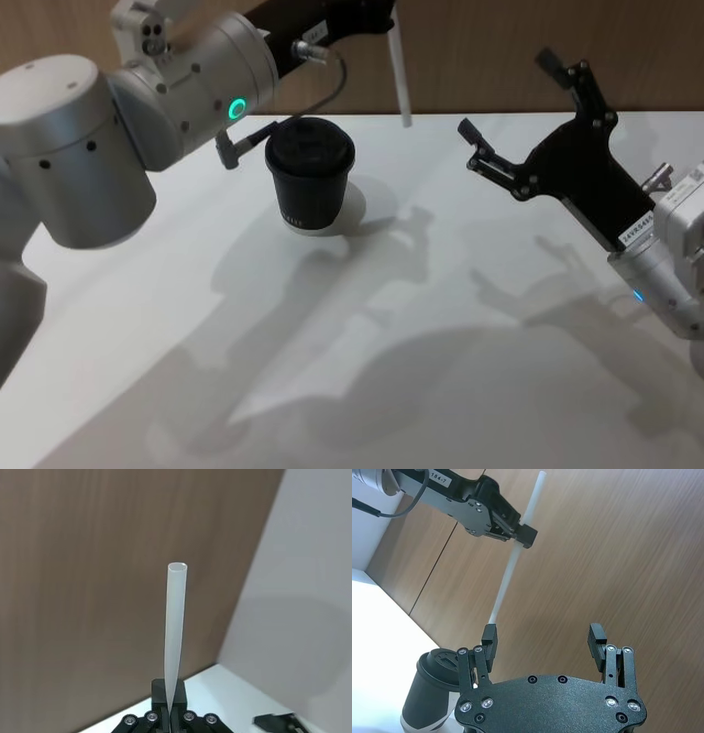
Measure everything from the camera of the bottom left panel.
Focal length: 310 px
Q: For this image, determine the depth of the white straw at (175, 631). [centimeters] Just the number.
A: 14.2
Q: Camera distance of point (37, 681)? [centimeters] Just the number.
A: 38.5
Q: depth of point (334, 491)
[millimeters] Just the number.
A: 589
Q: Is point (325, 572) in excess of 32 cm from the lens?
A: Yep.
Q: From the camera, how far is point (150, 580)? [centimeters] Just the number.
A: 47.6
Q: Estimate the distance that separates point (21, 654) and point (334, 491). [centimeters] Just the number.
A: 59.1
